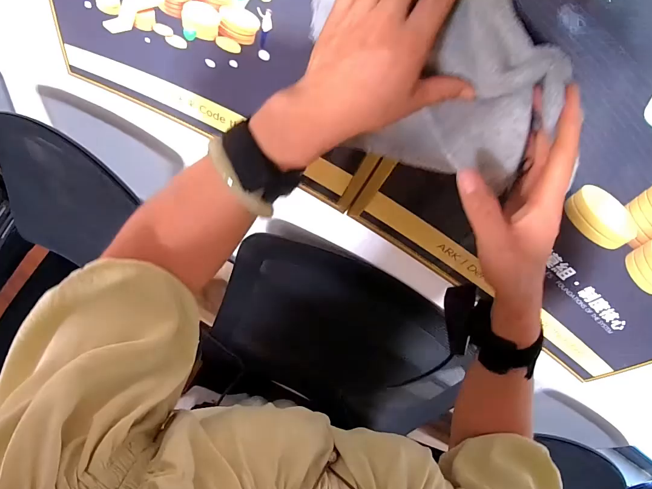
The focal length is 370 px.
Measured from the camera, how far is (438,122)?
274mm

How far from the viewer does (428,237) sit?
44.1cm

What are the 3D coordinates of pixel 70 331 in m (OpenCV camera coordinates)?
(-0.170, 0.057, 0.201)

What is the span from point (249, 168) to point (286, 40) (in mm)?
147

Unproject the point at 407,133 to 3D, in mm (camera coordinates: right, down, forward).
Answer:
(69, -93, 298)

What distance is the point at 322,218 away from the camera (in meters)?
0.580

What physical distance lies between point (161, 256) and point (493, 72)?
26.3 cm

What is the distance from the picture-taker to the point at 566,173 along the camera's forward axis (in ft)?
0.663

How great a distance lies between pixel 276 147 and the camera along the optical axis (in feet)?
0.801

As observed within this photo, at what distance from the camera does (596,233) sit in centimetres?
29.7

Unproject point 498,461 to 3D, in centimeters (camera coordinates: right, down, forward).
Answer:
(16.1, 18.5, 26.3)

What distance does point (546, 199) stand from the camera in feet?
0.685

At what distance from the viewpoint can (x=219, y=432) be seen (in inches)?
8.28

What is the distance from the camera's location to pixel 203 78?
0.376 meters
